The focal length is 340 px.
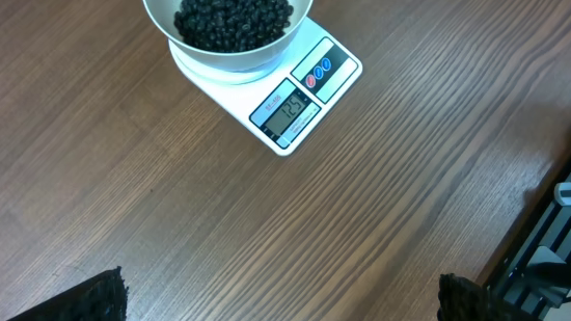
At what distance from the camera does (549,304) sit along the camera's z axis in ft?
1.144

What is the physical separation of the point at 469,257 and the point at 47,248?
468 millimetres

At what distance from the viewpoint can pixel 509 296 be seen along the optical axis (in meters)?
0.349

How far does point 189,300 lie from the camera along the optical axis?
0.353m

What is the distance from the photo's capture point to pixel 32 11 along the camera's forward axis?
0.424 metres

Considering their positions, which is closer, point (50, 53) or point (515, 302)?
point (515, 302)

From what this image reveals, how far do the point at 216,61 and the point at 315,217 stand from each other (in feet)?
0.640

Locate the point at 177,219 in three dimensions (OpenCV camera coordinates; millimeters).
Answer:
(-120, 66, 372)

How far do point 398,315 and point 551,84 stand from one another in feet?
1.168

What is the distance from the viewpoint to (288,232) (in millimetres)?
374

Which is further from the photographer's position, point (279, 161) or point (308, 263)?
point (279, 161)

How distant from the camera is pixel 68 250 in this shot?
1.180 ft

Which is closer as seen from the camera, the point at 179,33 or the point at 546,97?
the point at 179,33

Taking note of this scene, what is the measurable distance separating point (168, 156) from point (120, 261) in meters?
0.124

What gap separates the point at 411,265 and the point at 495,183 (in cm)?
14.6

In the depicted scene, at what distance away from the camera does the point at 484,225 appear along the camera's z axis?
38.6 cm

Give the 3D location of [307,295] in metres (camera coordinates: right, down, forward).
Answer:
(0.024, 0.146, 0.360)

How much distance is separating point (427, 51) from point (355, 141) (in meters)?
0.158

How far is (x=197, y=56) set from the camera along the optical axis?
0.320 m

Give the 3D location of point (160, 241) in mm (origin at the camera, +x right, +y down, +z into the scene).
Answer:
(-136, 89, 366)

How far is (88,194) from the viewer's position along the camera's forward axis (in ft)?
1.230
